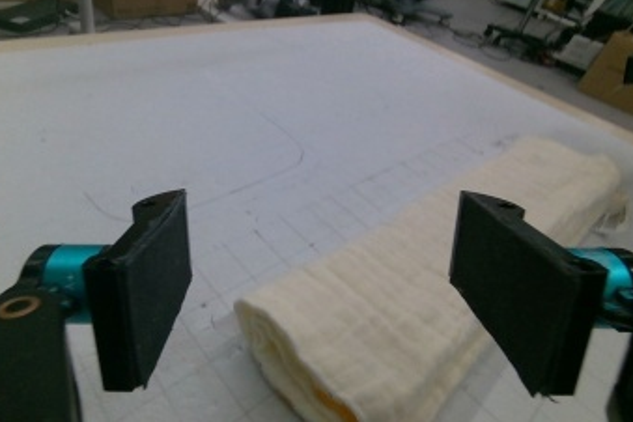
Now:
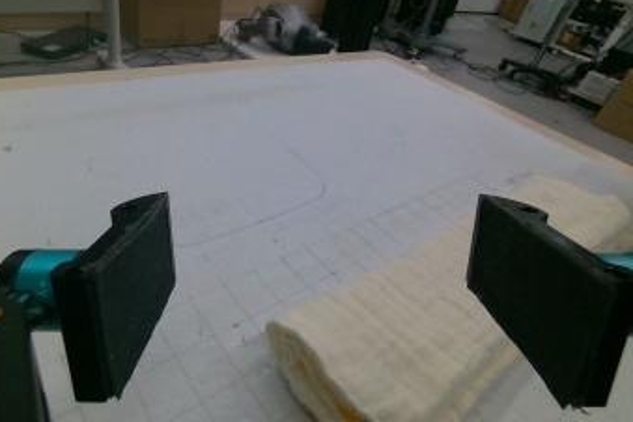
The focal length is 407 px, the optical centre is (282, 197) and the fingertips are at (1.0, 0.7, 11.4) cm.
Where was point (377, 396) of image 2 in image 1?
[356, 378]
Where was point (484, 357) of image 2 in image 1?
[472, 330]
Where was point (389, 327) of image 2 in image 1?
[369, 302]
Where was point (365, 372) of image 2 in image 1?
[342, 353]
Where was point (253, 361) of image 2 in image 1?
[222, 343]
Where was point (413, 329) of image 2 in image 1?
[396, 303]
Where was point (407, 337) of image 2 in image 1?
[390, 311]
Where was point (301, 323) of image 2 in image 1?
[272, 302]
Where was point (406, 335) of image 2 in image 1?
[388, 309]
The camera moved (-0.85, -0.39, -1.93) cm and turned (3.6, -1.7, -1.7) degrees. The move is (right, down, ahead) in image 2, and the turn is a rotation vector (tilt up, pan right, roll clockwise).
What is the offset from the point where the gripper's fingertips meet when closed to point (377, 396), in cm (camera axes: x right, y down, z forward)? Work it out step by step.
Same point in image 1: (356, 378)
Lens distortion: small
With the camera's turn undone = (356, 378) rotated by (-3.6, 1.7, 1.7) degrees = (365, 413)
Disparity in y = 413 - 396 = 17 px
Pixels from centre = 413 - 197 = 216 px
Depth = (focal length * move down - pixels from centre * move ahead) / disparity = (407 * (-0.39) - 216 * (-1.93)) / 17 = (-158.73 - (-416.88)) / 17 = 258.15 / 17 = 15.2 cm
Right of the camera = (x - centre x) * depth / focal length = (377 - 282) * 15.2 / 407 = 3.5 cm
Down from the camera = (y - centre y) * depth / focal length = (396 - 197) * 15.2 / 407 = 7.4 cm
Offset = (right, down, depth) - fingertips = (3.5, 7.4, 15.2) - (1.0, 0.7, 11.4) = (2.5, 6.7, 3.8) cm
Between the fingers? no
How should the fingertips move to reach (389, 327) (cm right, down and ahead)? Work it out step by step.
Same point in image 1: (369, 302)
Lens distortion: small
With the camera's turn undone = (369, 302) rotated by (-3.6, 1.7, 1.7) degrees = (380, 333)
Disparity in x = 380 - 389 = -9 px, too small to triangulate
Estimated depth ~ 18.0 cm
Right of the camera = (x - centre x) * depth / focal length = (389 - 282) * 18.0 / 407 = 4.7 cm
Down from the camera = (y - centre y) * depth / focal length = (327 - 197) * 18.0 / 407 = 5.7 cm
Offset = (right, down, depth) - fingertips = (4.7, 5.7, 18.0) - (1.0, 0.7, 11.4) = (3.7, 5.0, 6.6) cm
Between the fingers? no
